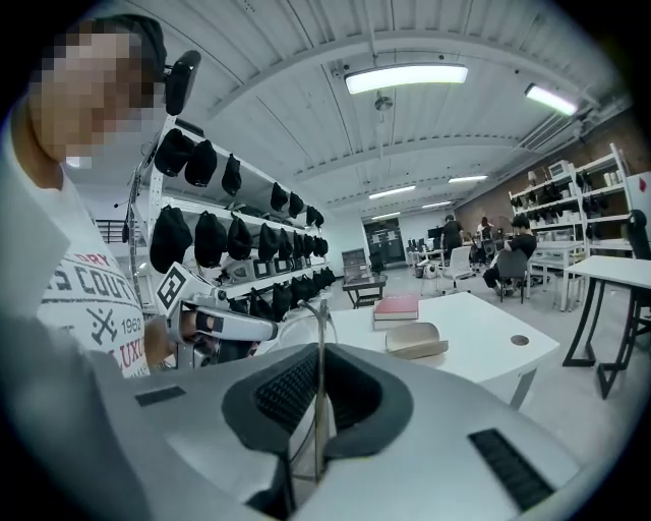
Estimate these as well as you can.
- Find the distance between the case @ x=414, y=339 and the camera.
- Approximately 0.40 m.
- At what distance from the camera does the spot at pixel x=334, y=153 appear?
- Approximately 2.35 m.
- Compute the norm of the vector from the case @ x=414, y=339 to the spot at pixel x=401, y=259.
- Approximately 5.05 m.
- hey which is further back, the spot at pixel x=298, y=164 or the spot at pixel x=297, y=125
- The spot at pixel x=298, y=164.
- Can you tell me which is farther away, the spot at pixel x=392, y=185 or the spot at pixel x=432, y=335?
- The spot at pixel x=392, y=185.
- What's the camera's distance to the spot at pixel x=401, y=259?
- Approximately 4.89 m.
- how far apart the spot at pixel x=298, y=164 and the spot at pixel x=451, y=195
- Approximately 5.06 m.
